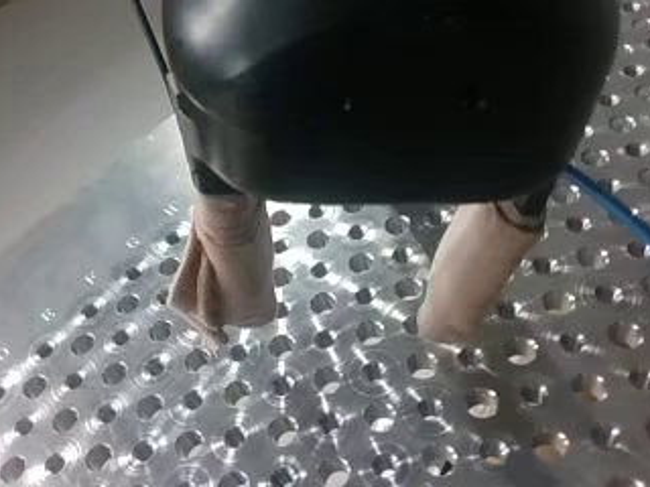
- farthest of point column 592, row 141 and point column 356, row 408: point column 592, row 141
- farthest of point column 648, row 299 and point column 27, row 41: point column 27, row 41
- camera-to-point column 338, row 455 distance: 0.168 m
- depth to point column 334, row 382: 0.183 m
- point column 27, row 41 to point column 592, row 141 dist: 2.015 m
- point column 439, row 390 depth (from camera): 0.174 m
